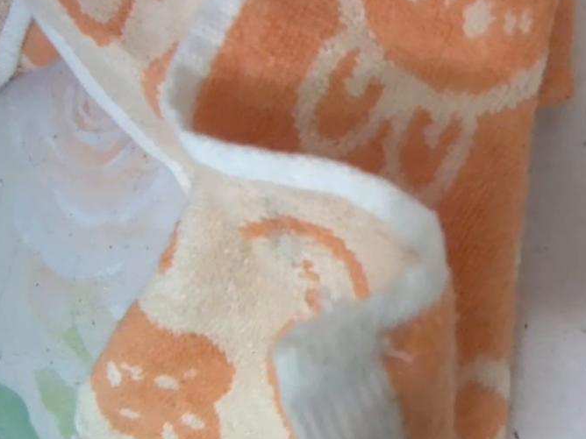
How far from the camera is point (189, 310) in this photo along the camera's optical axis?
16.3 cm

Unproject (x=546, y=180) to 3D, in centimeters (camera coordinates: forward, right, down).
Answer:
(13.4, 6.1, -0.8)

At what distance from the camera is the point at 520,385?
0.468ft

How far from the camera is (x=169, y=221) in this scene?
0.21m

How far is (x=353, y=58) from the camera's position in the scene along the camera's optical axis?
0.12 m

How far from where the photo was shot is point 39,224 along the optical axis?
0.26 meters

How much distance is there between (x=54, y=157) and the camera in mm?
247

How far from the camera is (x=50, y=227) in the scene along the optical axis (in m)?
0.25

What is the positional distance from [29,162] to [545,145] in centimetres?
19.3

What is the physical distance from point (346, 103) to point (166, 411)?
100mm

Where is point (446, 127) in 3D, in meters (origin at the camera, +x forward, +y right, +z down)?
(0.113, 0.030, -0.017)

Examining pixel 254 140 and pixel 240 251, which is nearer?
pixel 254 140

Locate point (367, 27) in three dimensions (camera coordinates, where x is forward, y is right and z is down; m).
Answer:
(0.115, 0.015, -0.035)

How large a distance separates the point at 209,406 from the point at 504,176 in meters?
0.10

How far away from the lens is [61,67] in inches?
9.49

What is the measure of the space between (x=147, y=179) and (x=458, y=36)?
134 mm

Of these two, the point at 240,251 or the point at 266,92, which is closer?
the point at 266,92

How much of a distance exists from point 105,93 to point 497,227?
0.11 m

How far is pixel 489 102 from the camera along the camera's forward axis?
0.11 m

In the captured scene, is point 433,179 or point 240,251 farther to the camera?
point 240,251

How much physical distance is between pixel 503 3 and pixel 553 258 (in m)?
0.06
